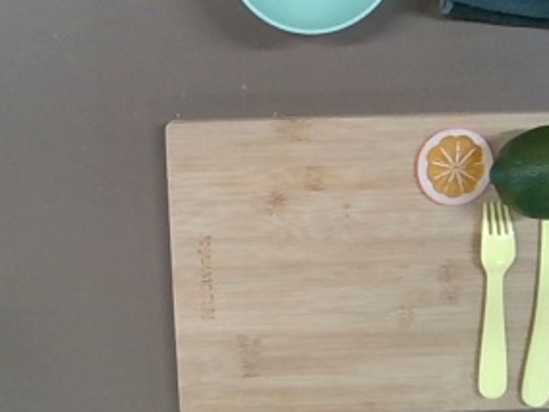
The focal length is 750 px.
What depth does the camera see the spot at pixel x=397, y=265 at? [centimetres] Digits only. 58
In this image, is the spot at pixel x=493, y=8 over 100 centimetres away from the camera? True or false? false
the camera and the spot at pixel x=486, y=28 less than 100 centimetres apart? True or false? true
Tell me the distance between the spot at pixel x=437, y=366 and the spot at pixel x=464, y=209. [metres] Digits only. 0.13
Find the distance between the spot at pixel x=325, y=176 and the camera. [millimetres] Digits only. 562
